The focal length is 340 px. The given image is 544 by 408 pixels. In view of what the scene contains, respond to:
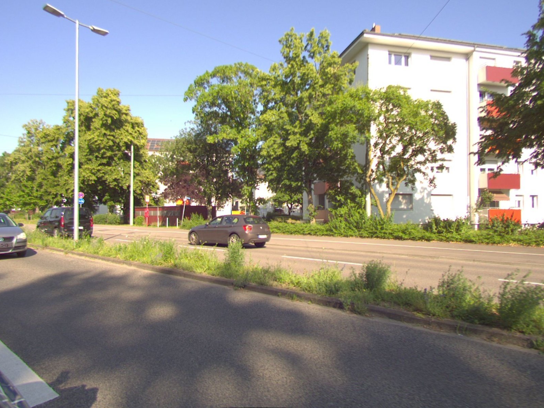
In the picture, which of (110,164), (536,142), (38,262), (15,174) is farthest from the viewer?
(15,174)

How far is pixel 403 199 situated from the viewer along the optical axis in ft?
85.9

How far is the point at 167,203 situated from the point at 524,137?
54348 millimetres

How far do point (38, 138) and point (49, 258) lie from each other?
49405 mm

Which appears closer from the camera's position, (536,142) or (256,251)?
(256,251)

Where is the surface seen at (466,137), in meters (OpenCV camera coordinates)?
(15.40, -5.11, 27.43)

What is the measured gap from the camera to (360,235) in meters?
18.6

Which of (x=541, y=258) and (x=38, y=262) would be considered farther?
(x=541, y=258)

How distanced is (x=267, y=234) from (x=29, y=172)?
218 ft

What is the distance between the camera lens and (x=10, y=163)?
54.4m

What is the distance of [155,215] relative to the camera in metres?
39.8

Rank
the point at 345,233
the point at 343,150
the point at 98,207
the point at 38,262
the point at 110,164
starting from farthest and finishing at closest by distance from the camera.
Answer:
the point at 98,207, the point at 110,164, the point at 345,233, the point at 343,150, the point at 38,262

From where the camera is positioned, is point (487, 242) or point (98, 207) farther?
point (98, 207)

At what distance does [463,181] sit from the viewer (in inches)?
1075

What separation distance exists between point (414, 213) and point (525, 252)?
1405 cm

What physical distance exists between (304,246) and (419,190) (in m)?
15.0

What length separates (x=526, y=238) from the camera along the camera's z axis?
1434 cm

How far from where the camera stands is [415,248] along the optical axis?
13834mm

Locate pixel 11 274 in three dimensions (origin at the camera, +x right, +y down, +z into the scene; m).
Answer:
(-6.31, 1.65, 8.00)

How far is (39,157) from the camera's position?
56245mm

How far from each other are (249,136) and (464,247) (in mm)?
13774

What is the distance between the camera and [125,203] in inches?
1762

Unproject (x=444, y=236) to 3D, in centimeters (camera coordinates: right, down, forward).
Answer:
(801, 144, 1606)
